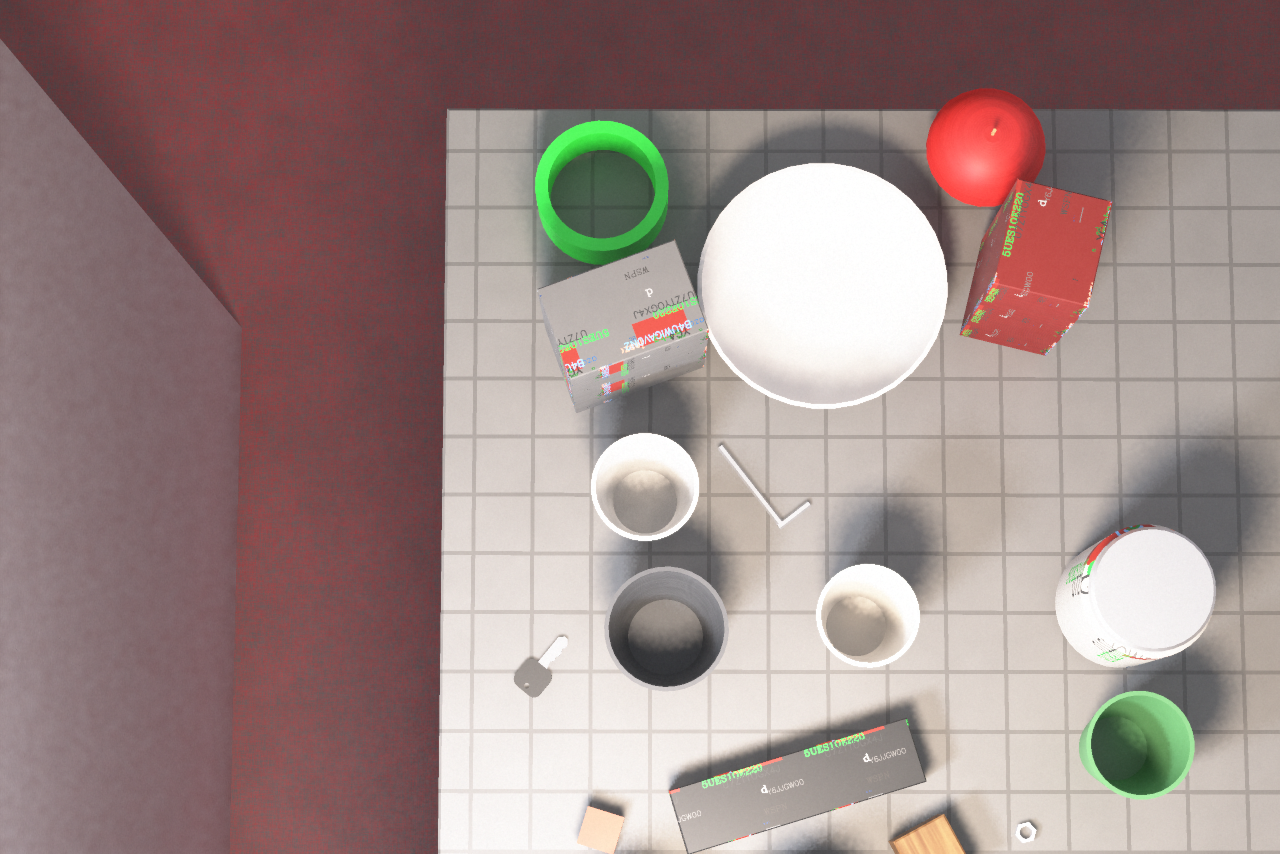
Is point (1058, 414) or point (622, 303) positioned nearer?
point (622, 303)

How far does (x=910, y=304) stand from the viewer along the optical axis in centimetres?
187.9

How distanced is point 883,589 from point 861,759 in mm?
117

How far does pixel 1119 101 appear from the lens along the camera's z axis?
288.6 centimetres

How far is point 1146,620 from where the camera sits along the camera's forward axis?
1728mm

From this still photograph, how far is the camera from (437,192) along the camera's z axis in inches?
113.09

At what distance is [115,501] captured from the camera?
2173mm

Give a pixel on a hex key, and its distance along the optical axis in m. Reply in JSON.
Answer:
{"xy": [759, 495], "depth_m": 1.874}

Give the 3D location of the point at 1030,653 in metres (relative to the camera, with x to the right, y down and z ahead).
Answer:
(0.274, 0.159, 1.862)

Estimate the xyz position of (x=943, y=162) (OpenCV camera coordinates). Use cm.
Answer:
(21.2, -18.5, 185.2)

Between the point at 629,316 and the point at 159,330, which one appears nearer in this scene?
the point at 629,316

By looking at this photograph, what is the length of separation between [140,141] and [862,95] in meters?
0.787

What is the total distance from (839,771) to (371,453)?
112.3cm

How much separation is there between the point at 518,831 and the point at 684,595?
201 mm

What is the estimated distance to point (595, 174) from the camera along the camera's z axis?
191.2cm

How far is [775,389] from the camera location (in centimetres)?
185.2

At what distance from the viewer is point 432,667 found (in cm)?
279.9

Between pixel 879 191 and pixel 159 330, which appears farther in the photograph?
pixel 159 330
